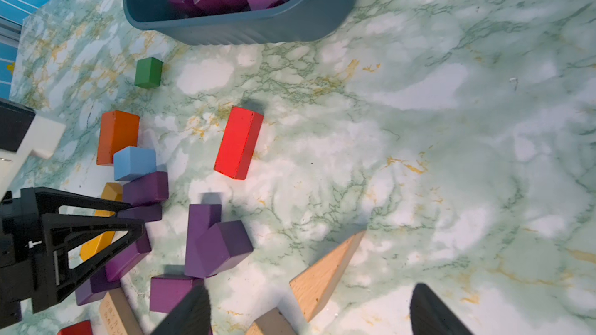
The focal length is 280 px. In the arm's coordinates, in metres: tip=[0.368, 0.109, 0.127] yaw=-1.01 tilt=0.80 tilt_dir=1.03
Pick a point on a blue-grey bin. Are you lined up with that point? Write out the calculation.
Blue-grey bin: pixel (310, 15)
Going straight down, the gripper lands at: (374, 254)
Gap right in the picture ≈ -0.028 m
Gap up in the picture ≈ 0.157 m
Picture right, in the arm's axes = (cos(yaw), sin(yaw)) = (cos(-1.01), sin(-1.01)) = (0.532, -0.847)
Picture up, in the arm's axes = (-sin(yaw), cos(yaw)) = (0.847, 0.532)
Move = gap right × picture right + gap up × picture up = -0.028 × (0.532, -0.847) + 0.157 × (0.847, 0.532) = (0.118, 0.107) m
New position = tip + move = (0.368, 0.109) + (0.118, 0.107) = (0.486, 0.216) m
Distance to move = √(0.118² + 0.107²) = 0.159 m
Lined up (within 0.02 m)? 0.159 ≥ 0.02, so no
